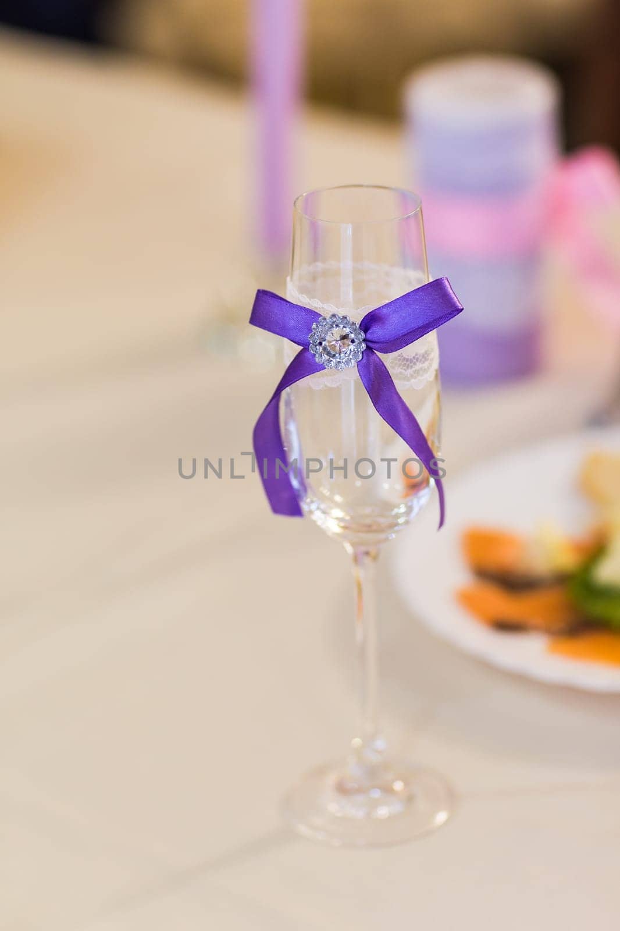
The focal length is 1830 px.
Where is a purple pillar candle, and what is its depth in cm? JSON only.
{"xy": [485, 204], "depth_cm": 87.4}
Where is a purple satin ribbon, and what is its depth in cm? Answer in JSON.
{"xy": [370, 372], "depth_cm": 57.2}
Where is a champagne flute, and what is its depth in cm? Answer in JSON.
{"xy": [363, 483], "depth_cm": 59.6}
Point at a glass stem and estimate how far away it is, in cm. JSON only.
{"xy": [365, 663], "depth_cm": 62.9}
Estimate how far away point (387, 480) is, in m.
0.60
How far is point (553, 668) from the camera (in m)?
0.66
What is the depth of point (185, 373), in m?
0.95
